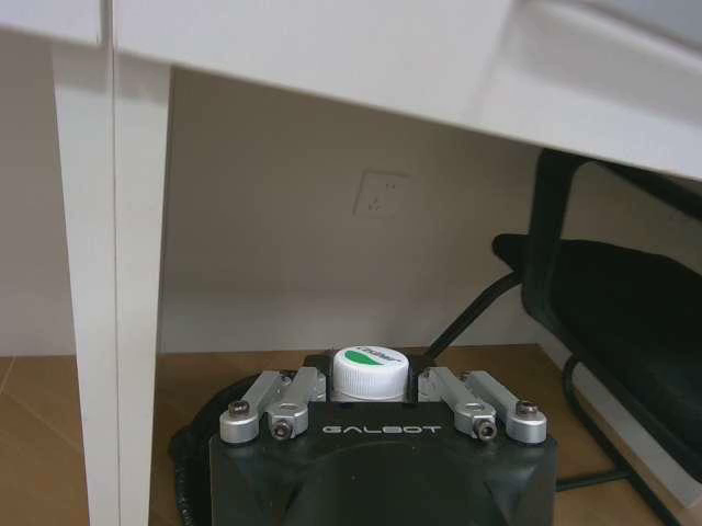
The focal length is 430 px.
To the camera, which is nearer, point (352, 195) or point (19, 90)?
point (19, 90)

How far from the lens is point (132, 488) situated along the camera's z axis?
0.309m

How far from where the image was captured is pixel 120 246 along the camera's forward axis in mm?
202

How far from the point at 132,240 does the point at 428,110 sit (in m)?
0.147

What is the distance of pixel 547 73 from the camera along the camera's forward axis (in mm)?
183

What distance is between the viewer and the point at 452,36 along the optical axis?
0.524ft

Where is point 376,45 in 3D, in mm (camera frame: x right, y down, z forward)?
(11, -80, 155)

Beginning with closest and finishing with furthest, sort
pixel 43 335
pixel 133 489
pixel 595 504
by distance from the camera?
1. pixel 133 489
2. pixel 43 335
3. pixel 595 504

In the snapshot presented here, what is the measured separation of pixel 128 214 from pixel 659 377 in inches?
20.25

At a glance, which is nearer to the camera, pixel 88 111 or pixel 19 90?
pixel 88 111

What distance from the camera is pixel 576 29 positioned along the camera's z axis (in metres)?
0.172

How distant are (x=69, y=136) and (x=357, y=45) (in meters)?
0.118

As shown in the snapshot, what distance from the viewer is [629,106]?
0.218m

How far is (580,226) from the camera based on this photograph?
92.4 centimetres

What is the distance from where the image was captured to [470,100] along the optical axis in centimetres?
17.8

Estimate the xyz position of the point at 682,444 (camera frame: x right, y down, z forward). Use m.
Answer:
(0.331, 0.175, 0.418)

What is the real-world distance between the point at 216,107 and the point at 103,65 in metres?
0.465
